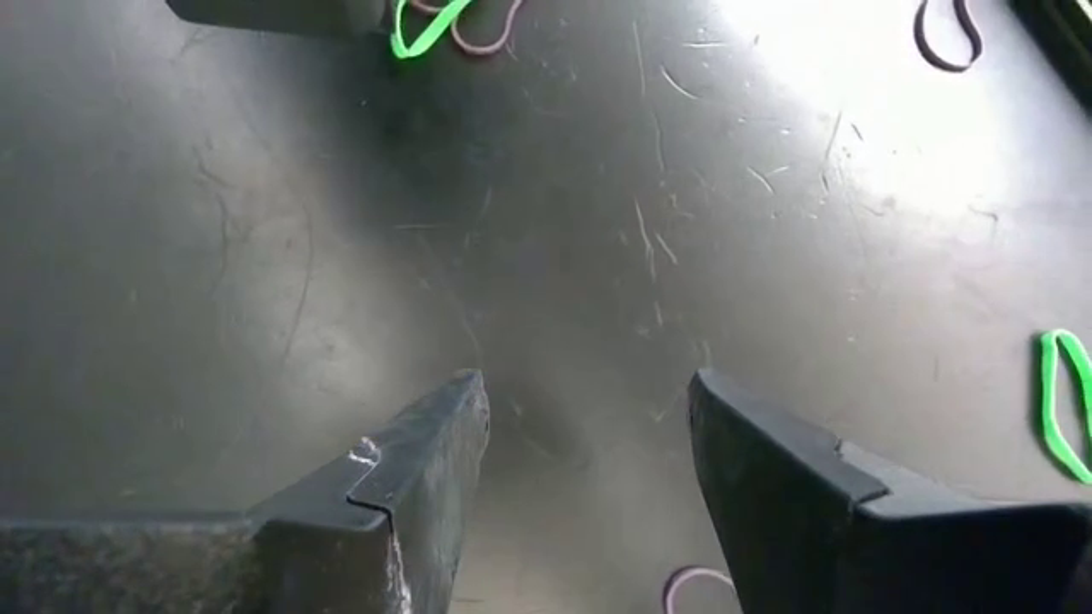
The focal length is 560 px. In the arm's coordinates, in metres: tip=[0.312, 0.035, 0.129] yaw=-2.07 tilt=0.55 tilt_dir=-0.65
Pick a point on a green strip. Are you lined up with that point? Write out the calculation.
Green strip: at (1060, 335)
Where the gripper would land: (539, 404)
Offset right in the image ≈ 0.276 m
Offset up in the image ≈ 0.037 m
Image right, in the arm's axes = (cos(yaw), sin(yaw)) = (cos(-2.07), sin(-2.07)) = (-0.479, -0.878)
Image up, in the arm's axes = (-sin(yaw), cos(yaw)) = (0.878, -0.479)
Move = offset right × image right + offset up × image up = 0.276 × (-0.479, -0.878) + 0.037 × (0.878, -0.479) = (-0.100, -0.260) m
Goal = tip + move = (0.312, 0.035) + (-0.100, -0.260) = (0.212, -0.225) m
Distance to move = √((-0.100)² + (-0.260)²) = 0.279 m
Lined up (within 0.02 m)? 0.279 ≥ 0.02, so no
